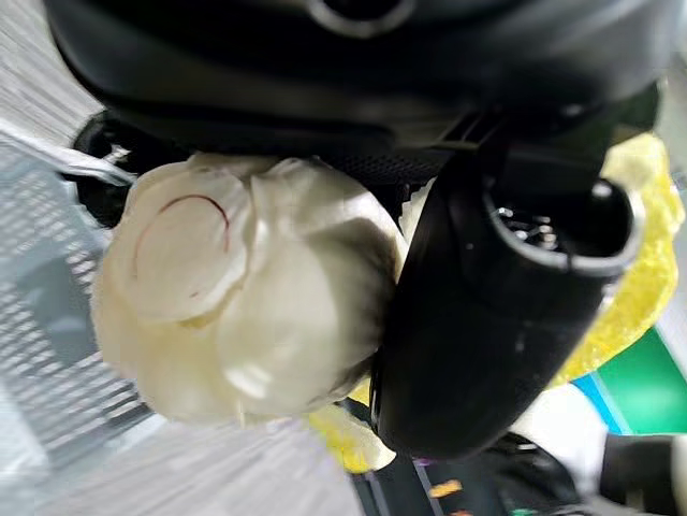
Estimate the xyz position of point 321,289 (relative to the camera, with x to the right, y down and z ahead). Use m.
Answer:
(-0.009, 0.005, 0.080)

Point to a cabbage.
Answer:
(231, 306)

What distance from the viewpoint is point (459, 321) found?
2.72 inches

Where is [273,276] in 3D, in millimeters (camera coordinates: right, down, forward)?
(-21, 1, 78)

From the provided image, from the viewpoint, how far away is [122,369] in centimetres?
9.1

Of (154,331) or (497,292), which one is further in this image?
(154,331)

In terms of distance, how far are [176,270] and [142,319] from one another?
19 millimetres

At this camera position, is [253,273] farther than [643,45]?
Yes

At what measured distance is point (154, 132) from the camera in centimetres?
6.7

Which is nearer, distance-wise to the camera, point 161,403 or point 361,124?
point 361,124

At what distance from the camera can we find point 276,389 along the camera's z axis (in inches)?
3.23

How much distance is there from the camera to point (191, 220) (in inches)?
3.14

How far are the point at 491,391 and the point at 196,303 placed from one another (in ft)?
0.24

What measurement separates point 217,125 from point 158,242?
35 mm

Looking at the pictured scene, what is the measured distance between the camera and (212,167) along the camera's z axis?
0.267 feet

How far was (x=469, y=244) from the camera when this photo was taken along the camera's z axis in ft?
0.20

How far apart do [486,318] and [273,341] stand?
0.162ft

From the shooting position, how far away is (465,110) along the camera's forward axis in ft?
0.18
